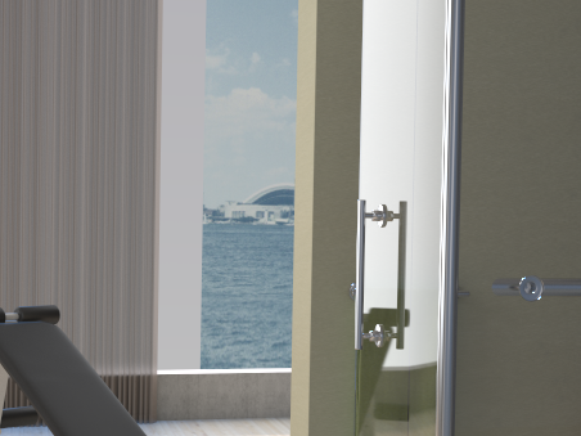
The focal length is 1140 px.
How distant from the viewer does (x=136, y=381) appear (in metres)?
6.32

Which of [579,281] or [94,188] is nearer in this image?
[579,281]

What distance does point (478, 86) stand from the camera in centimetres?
193

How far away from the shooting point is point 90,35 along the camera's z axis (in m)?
6.26

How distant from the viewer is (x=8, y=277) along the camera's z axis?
6168 millimetres

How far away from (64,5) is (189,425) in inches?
92.8

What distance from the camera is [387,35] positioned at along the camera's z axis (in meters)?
2.26

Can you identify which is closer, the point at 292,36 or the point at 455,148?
the point at 455,148

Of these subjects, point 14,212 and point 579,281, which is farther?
point 14,212

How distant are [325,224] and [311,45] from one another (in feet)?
1.43

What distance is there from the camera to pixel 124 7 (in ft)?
20.7

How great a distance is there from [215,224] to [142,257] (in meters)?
31.3

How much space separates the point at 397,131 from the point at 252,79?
3532 cm

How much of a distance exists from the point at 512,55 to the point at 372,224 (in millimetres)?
536

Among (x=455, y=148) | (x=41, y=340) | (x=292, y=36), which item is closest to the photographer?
(x=455, y=148)

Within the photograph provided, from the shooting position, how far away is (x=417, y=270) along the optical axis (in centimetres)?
205

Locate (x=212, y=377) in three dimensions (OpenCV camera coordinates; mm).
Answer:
(-438, 903, 6478)

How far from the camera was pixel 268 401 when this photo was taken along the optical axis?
6547 millimetres

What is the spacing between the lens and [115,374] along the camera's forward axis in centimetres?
630

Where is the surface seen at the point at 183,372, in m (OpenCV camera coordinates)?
(-0.61, 0.88, 6.52)

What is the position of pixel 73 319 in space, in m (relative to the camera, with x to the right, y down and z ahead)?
(-1.16, 0.55, 6.24)

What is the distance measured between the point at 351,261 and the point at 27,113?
3.83 meters

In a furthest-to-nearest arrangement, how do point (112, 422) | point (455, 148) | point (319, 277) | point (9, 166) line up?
point (9, 166) > point (112, 422) > point (319, 277) > point (455, 148)
